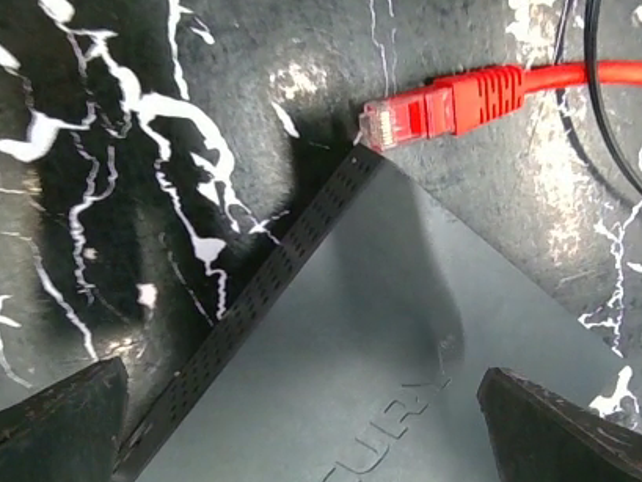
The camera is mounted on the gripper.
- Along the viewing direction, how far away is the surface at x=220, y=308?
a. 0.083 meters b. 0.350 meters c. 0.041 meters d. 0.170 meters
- d
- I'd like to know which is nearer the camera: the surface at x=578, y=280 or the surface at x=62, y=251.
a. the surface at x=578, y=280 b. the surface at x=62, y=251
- b
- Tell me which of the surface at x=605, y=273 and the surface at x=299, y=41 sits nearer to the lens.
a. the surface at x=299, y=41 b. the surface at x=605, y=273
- a
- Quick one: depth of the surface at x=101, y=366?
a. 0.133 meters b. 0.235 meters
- a
